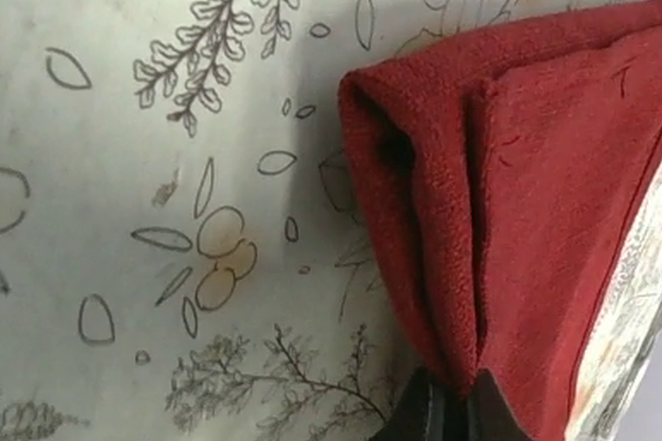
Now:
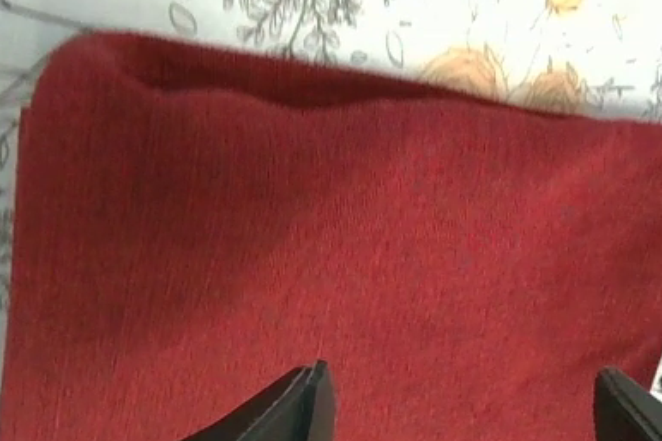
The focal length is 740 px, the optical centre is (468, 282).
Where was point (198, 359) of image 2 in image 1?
out of view
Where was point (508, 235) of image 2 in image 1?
hidden
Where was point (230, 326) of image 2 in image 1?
out of view
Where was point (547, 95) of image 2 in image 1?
hidden
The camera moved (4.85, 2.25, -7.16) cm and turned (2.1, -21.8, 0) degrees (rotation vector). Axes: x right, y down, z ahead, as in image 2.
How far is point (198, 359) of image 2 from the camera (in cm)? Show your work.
Match in image 1: out of view, so can't triangulate
Depth ≈ 18.0 cm
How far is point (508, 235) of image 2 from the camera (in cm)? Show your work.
Match in image 1: hidden, so can't triangulate
Depth ≈ 23.5 cm
